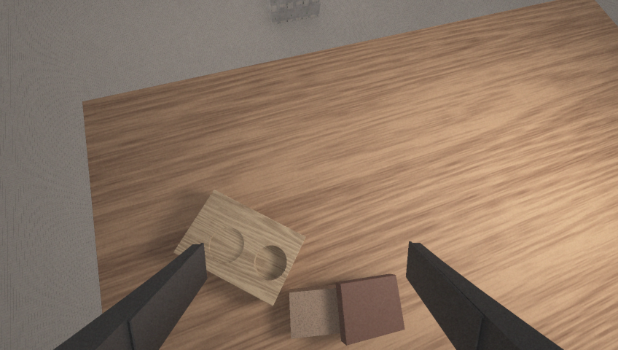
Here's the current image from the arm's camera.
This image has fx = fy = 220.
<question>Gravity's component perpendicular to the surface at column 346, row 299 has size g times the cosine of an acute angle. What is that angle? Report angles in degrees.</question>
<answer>15 deg</answer>
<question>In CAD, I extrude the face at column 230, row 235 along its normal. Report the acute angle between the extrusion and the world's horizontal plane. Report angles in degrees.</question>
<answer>90 deg</answer>
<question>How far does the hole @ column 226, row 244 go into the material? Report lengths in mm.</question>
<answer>3 millimeters</answer>
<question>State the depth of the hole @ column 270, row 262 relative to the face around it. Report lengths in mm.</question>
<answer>14 millimeters</answer>
